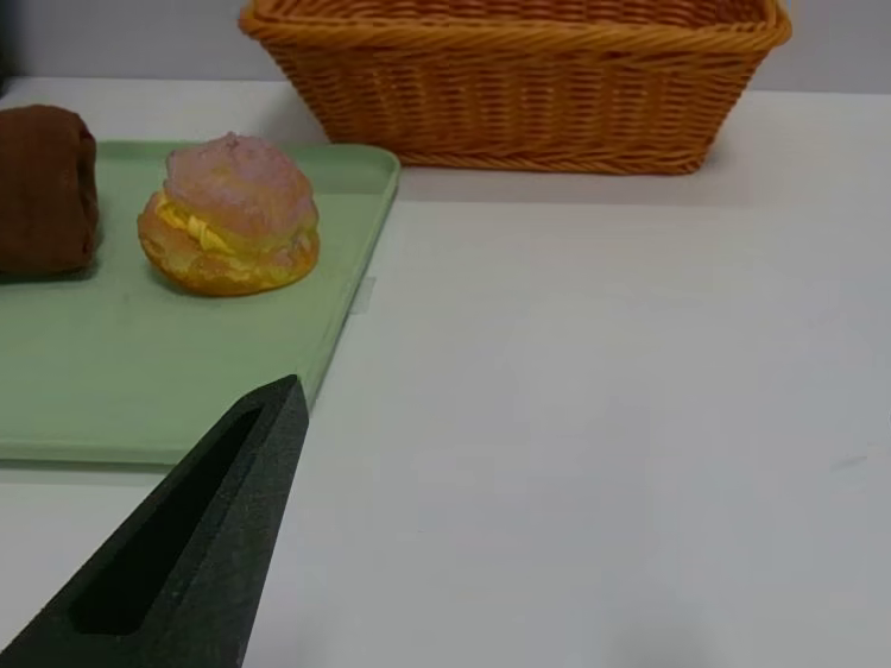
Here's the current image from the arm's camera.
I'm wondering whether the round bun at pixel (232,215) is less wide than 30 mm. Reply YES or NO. NO
